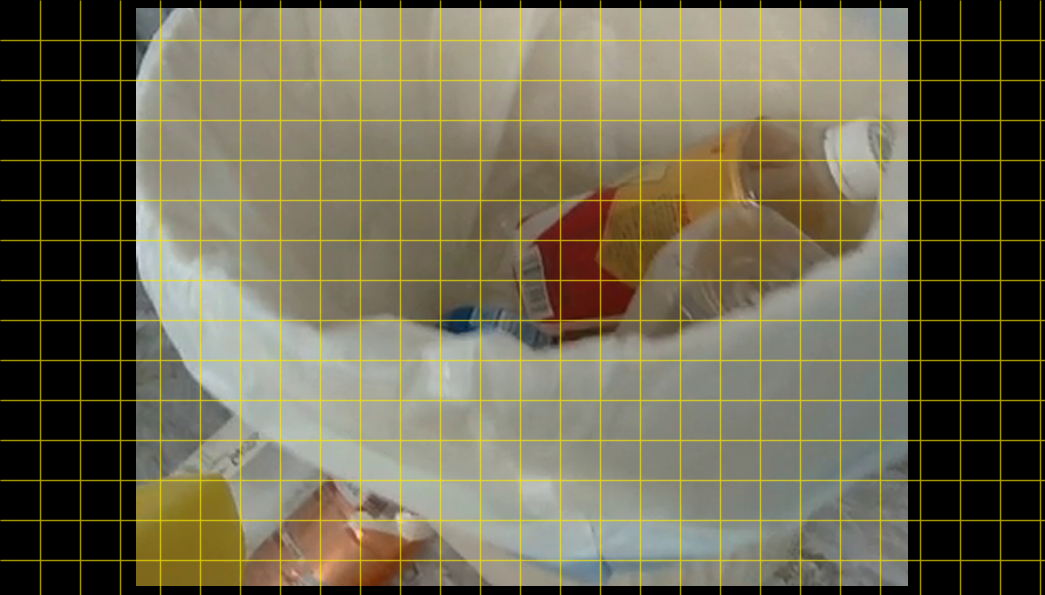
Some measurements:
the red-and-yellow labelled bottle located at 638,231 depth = 34.1 cm.
